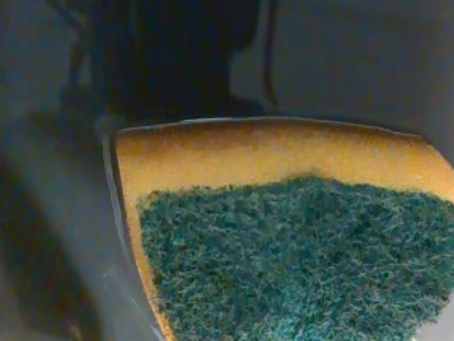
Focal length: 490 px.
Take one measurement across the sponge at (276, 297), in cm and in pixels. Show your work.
True span ≈ 5.1 cm
Opposite edges: (149, 297), (448, 297)
Span in the image = 448 − 149 = 299 px
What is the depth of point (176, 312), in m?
0.077
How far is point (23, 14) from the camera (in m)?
0.074
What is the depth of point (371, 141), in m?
0.087
